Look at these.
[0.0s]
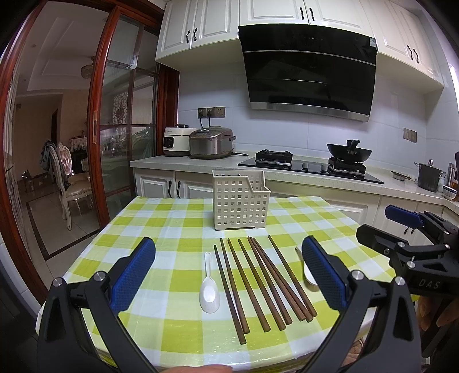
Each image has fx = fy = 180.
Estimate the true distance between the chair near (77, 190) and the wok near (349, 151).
About 263 cm

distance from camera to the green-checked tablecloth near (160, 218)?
About 51 cm

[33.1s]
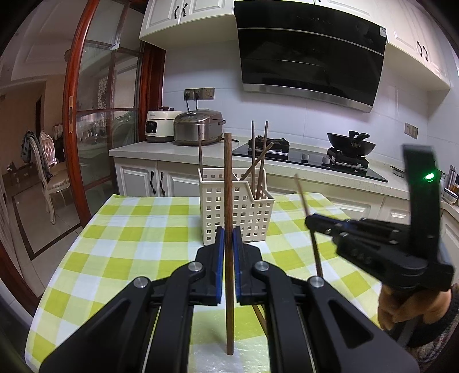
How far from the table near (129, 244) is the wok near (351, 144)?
About 96 cm

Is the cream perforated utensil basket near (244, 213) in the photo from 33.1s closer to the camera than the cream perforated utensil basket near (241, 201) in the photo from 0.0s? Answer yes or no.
Yes

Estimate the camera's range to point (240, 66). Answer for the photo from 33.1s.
About 106 cm

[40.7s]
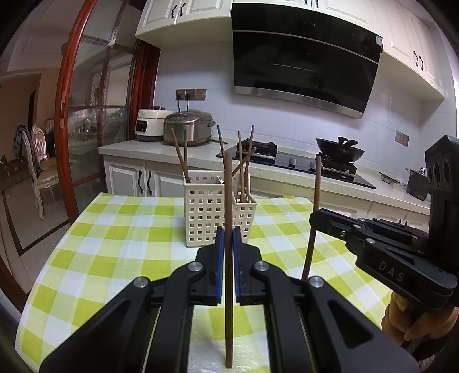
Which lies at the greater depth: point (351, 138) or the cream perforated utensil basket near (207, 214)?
Point (351, 138)

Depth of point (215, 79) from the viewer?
About 113 cm

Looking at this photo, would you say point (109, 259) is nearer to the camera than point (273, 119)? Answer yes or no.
Yes

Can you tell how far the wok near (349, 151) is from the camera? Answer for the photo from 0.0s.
About 78 cm

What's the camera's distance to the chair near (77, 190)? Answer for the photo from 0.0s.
About 157 cm

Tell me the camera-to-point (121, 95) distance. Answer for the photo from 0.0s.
About 103 cm

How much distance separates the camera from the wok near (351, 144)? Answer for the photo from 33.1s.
About 70 cm

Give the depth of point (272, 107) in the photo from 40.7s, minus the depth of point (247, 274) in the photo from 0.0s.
81 cm

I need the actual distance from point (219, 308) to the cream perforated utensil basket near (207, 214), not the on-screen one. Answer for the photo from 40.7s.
About 18 cm

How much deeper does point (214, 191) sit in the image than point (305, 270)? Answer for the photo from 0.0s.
About 14 cm

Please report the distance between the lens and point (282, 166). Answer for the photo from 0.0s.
About 91 cm

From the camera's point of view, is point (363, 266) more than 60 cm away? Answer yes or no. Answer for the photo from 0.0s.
No

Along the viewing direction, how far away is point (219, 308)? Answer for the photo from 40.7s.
About 23 cm

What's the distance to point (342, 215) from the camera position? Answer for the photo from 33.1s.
About 50 cm

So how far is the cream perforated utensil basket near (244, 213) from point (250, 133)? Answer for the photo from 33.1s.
About 100 cm

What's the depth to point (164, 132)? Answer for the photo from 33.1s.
About 107 cm

